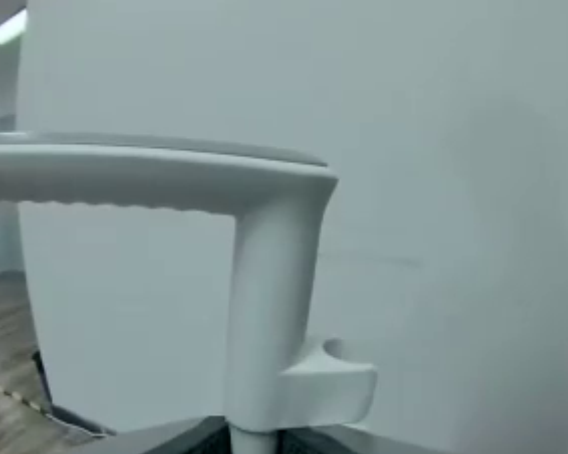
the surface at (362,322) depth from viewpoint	28 in
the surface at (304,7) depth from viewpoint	27 in
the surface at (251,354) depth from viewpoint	3 in
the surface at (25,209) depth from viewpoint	36 in
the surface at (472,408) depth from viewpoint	26 in
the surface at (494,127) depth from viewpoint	24 in
